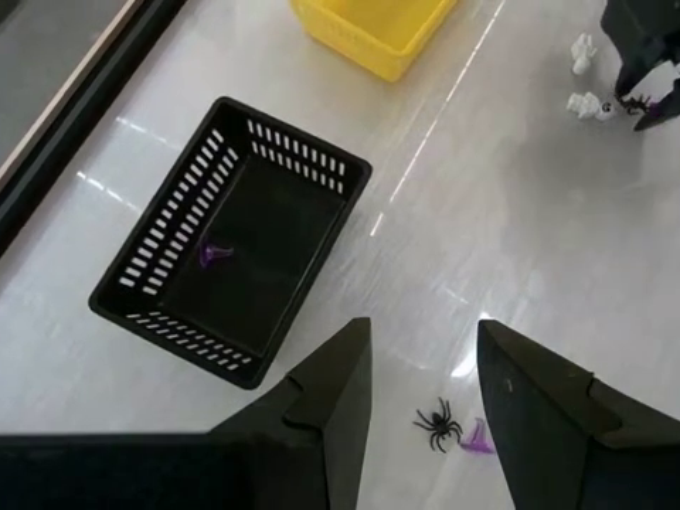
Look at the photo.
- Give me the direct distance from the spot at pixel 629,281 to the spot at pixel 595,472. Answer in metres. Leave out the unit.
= 0.319
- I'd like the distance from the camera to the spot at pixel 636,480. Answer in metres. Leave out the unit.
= 0.047
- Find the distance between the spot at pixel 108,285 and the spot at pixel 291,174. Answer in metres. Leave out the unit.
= 0.139
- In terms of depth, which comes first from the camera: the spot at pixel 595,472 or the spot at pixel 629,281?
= spot at pixel 595,472
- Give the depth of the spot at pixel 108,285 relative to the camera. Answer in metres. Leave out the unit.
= 0.281
